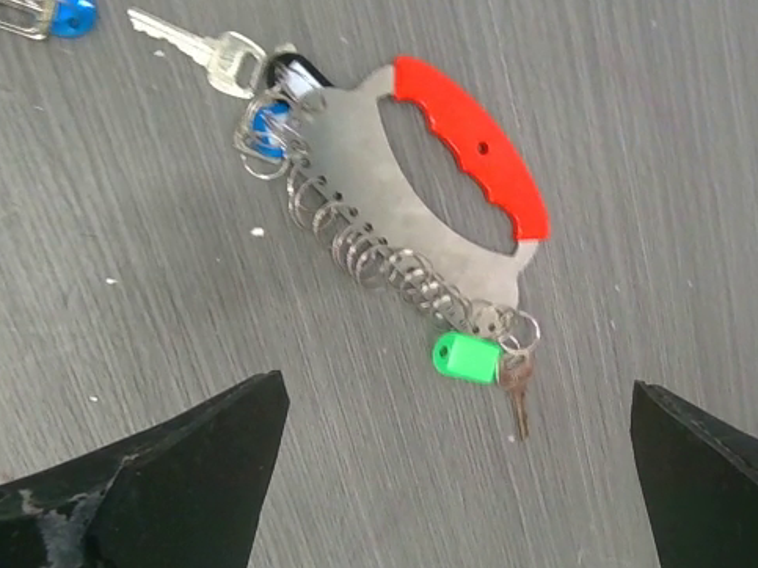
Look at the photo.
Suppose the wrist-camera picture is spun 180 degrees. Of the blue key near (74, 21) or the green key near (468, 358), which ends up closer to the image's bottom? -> The blue key.
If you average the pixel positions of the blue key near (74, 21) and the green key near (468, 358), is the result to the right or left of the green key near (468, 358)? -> Left.
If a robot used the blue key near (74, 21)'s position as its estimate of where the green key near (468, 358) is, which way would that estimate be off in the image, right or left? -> Left.
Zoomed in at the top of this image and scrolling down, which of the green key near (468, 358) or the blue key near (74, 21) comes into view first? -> The blue key.
